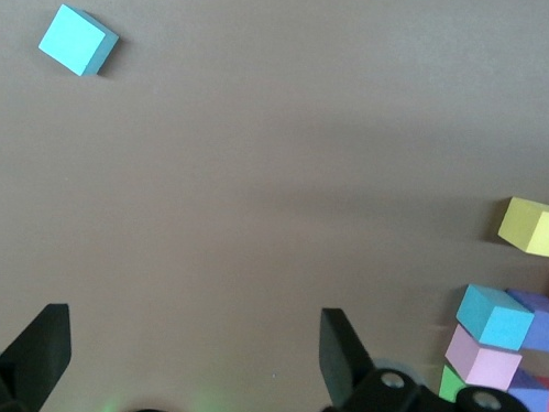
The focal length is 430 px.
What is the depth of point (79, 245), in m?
0.623
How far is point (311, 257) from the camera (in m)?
0.625
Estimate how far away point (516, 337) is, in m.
0.589
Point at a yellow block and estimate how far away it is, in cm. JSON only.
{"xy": [535, 227], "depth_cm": 54.9}
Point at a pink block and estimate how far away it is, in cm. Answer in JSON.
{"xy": [481, 365], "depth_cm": 60.1}
